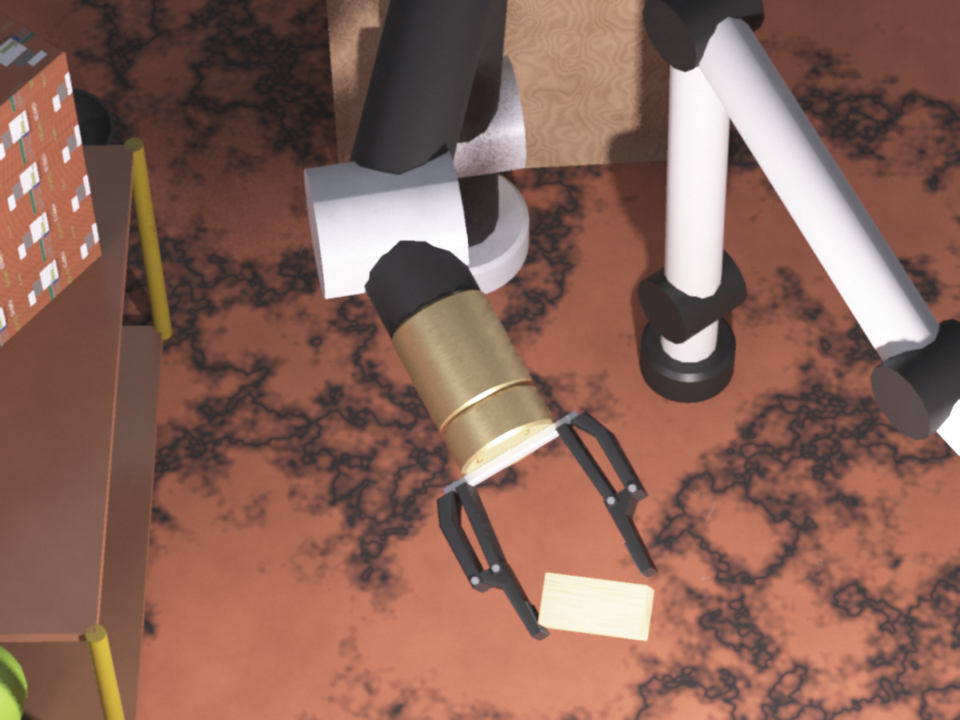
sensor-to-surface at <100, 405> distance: 200 cm
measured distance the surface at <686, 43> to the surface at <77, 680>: 61 cm
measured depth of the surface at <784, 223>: 236 cm
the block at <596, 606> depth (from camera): 185 cm
